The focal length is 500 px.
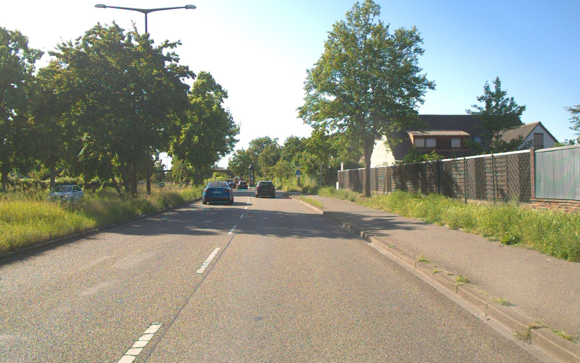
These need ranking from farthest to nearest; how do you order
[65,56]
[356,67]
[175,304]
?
1. [356,67]
2. [65,56]
3. [175,304]

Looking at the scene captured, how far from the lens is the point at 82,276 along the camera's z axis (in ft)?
26.8

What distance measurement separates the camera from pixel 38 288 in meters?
7.37

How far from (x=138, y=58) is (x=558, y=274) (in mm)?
20312

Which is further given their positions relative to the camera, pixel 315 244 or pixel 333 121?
pixel 333 121

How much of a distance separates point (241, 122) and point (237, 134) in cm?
195

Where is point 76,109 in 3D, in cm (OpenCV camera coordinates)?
(-975, -312, 2306)

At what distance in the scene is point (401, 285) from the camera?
7.54m

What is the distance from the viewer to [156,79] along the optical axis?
86.4 ft

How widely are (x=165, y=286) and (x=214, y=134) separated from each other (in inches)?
2033

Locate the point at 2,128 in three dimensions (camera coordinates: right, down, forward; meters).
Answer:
(-23.28, -4.10, 40.89)

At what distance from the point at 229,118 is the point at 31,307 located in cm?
6546

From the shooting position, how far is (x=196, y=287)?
726 centimetres

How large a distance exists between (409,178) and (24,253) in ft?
81.8

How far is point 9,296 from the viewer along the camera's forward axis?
6.80 metres

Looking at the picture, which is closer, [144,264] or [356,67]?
[144,264]

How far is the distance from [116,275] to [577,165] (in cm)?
1340

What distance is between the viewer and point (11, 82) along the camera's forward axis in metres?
40.5

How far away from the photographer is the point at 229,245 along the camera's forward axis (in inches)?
470

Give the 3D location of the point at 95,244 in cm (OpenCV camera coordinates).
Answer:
(-469, 144, 1221)

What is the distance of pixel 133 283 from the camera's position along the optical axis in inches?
299

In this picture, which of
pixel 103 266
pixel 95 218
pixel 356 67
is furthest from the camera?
pixel 356 67

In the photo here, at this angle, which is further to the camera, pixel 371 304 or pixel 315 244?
pixel 315 244
